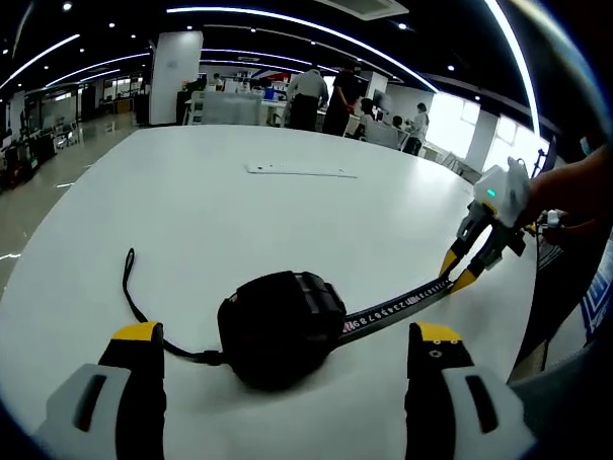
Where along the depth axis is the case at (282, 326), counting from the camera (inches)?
4 in
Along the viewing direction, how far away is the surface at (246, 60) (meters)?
4.67 m
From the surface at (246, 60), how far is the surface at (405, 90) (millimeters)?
4878 mm
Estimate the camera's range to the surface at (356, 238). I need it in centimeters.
32 cm
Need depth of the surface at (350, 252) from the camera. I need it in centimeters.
29 cm
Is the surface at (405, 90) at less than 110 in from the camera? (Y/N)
N
